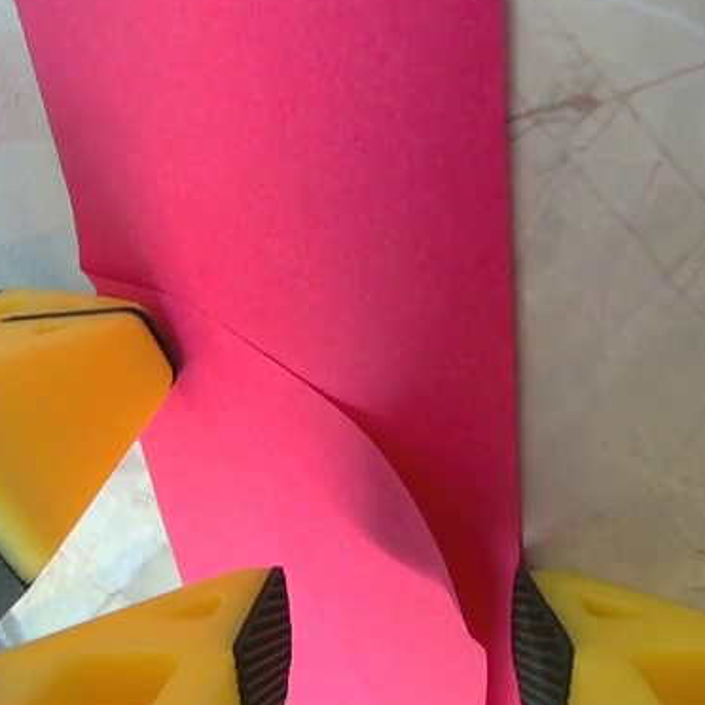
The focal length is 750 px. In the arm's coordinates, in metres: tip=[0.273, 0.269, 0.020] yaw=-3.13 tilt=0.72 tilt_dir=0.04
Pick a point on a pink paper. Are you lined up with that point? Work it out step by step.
Pink paper: at (268, 46)
Going straight down, the gripper lands at: (449, 561)
Error right in the picture: about -0.026 m
Error up in the picture: about 0.062 m
Picture right, in the arm's axes = (cos(yaw), sin(yaw)) = (cos(-3.13), sin(-3.13)) = (-1.000, -0.012)
Picture up, in the arm's axes = (-sin(yaw), cos(yaw)) = (0.012, -1.000)
Move = error right * picture right + error up * picture up = -0.026 * (-1.000, -0.012) + 0.062 * (0.012, -1.000) = (0.027, -0.062) m
Goal = tip + move = (0.273, 0.269) + (0.027, -0.062) = (0.300, 0.207) m
Distance to move = sqrt(0.027^2 + (-0.062)^2) = 0.068 m
Lined up (within 0.02 m)? 0.068 >= 0.02, so no
